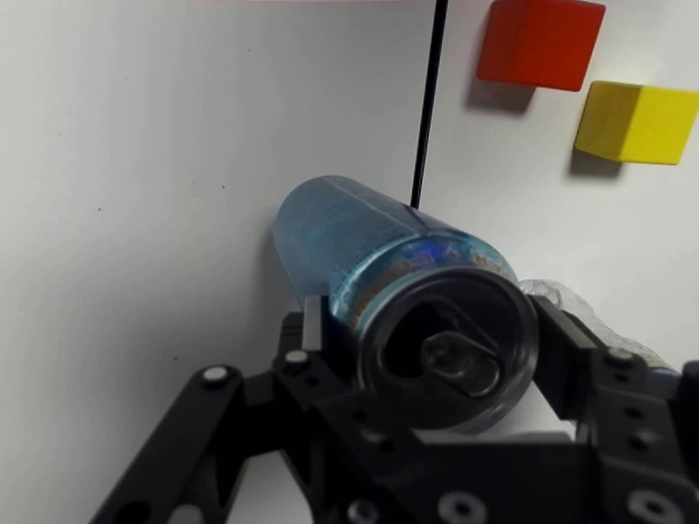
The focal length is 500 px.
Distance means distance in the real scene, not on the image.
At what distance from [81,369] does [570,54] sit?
0.406 meters

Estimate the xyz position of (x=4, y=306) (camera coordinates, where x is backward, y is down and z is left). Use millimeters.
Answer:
(-344, 31, 246)

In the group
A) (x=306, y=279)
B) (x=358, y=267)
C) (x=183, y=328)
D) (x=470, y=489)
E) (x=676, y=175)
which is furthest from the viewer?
(x=676, y=175)

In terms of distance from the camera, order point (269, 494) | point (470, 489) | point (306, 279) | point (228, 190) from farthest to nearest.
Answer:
point (269, 494) > point (228, 190) > point (306, 279) > point (470, 489)

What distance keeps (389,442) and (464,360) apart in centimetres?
6.4

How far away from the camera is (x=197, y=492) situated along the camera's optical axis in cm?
8.7

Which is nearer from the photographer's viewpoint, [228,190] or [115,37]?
[115,37]

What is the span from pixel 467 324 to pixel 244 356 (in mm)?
287

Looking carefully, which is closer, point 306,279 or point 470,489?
point 470,489

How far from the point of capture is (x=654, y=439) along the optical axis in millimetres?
88

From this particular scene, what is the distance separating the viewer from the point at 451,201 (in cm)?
38.8

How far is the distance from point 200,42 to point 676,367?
53.0 cm

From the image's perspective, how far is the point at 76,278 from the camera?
1.140 feet

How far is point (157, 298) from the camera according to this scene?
366 millimetres

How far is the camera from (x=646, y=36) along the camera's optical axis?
0.370 metres

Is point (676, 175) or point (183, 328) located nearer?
point (183, 328)

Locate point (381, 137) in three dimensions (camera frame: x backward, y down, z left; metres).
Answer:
(-0.356, -0.089, -0.022)

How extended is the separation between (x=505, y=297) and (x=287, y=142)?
0.233m

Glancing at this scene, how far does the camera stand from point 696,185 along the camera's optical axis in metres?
0.433

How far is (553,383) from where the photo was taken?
14.7 cm

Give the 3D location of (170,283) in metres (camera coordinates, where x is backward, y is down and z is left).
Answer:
(-0.364, 0.016, 0.133)

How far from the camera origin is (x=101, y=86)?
30.4 cm

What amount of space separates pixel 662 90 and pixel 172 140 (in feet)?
1.057
